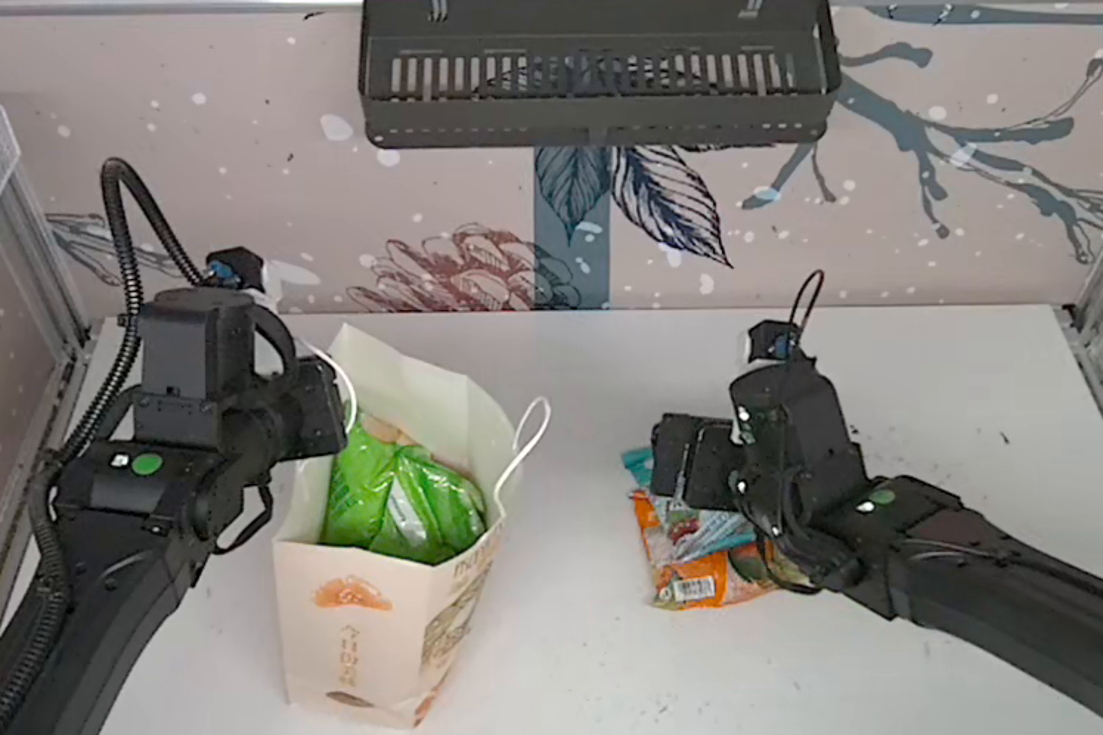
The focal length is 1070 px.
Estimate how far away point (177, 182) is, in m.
1.129
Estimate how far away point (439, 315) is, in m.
1.265
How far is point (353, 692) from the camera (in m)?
0.869
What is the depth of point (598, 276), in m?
1.231
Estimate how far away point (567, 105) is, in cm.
106.6
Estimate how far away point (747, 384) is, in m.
0.717
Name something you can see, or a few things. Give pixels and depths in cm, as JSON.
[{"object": "black hanging metal shelf", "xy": [511, 74], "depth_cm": 106.8}]
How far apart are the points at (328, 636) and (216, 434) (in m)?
0.249
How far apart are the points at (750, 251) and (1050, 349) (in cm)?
35.2
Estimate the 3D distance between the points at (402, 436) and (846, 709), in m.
0.454
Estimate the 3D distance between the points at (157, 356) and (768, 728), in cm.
60.9
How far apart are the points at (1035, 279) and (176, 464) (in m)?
1.018
